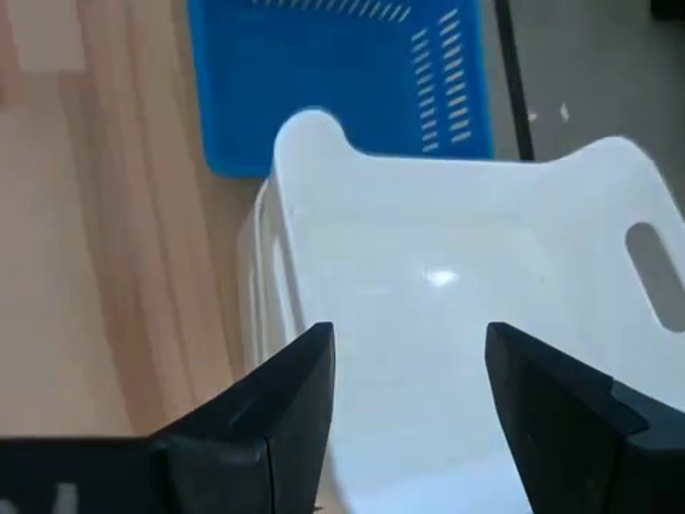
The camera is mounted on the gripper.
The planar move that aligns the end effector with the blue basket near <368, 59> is 1.7 cm to the left and 8.1 cm up.
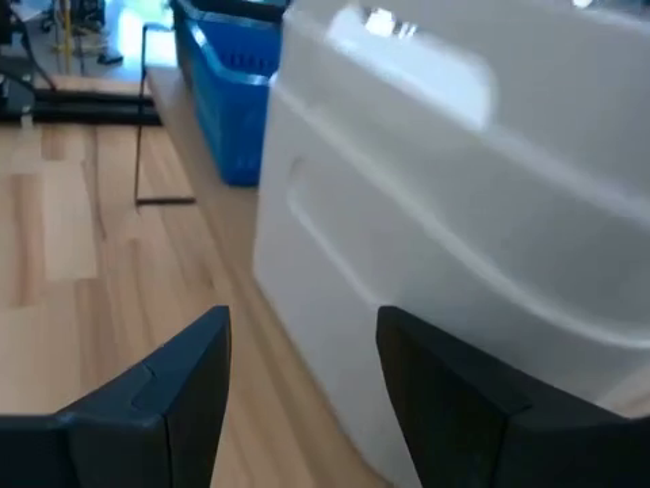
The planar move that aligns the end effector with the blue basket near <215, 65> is 3.7 cm to the left and 6.3 cm up.
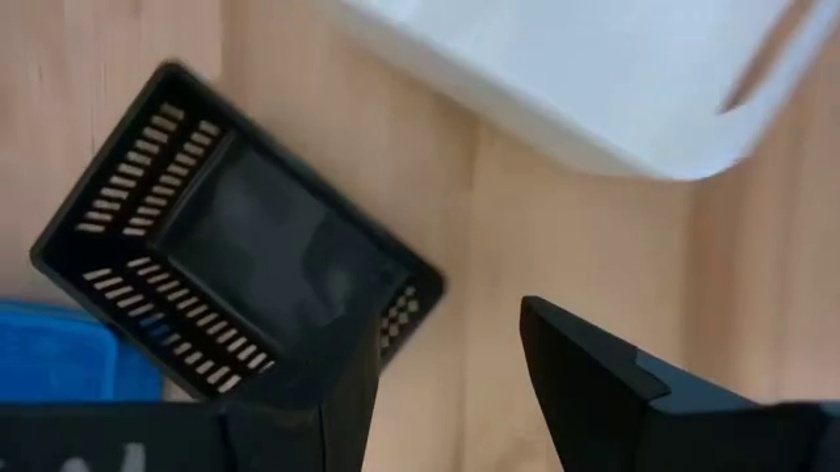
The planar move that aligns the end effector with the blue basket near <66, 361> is 18.3 cm to the left and 7.3 cm down.
